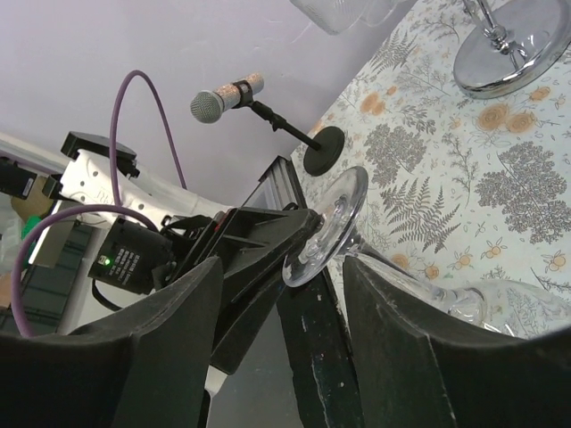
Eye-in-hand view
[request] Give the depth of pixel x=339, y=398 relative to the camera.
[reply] 48.9 cm
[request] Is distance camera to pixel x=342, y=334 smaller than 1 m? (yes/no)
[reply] yes
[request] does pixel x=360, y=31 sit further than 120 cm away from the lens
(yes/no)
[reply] no
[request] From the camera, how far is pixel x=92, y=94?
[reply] 74.4 cm
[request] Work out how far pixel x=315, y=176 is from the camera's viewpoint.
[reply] 75.7 cm
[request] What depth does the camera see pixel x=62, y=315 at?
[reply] 232.7 cm
